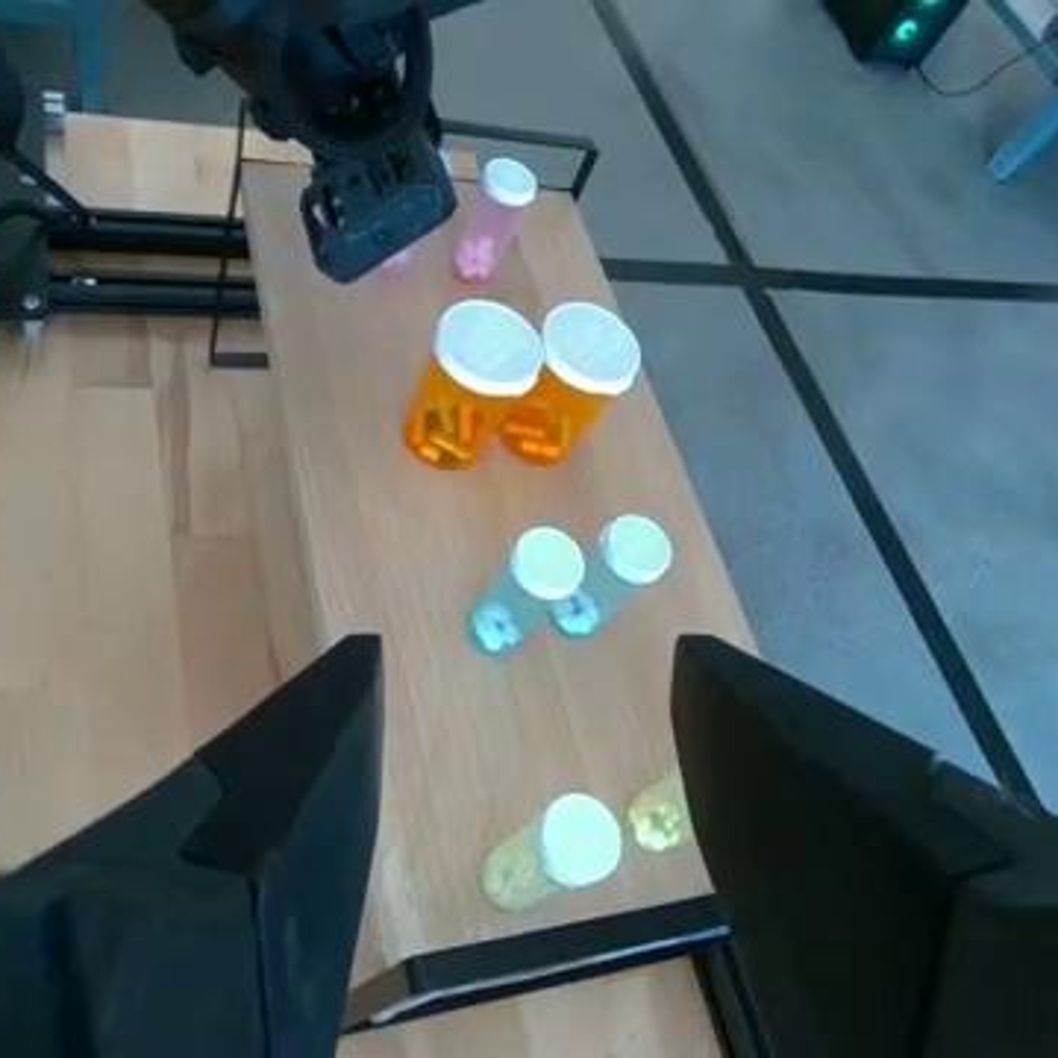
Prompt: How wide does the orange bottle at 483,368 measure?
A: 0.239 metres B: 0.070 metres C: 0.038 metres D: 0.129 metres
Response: C: 0.038 metres

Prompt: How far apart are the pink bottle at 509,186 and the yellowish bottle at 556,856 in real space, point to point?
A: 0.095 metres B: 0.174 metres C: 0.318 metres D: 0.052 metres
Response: C: 0.318 metres

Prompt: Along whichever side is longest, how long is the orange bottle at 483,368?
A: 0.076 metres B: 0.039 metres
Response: A: 0.076 metres

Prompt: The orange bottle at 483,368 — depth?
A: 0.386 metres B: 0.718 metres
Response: A: 0.386 metres

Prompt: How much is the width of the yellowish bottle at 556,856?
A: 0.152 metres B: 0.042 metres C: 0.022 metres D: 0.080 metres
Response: C: 0.022 metres

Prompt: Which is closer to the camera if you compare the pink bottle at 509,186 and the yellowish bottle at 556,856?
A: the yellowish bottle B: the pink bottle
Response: A: the yellowish bottle

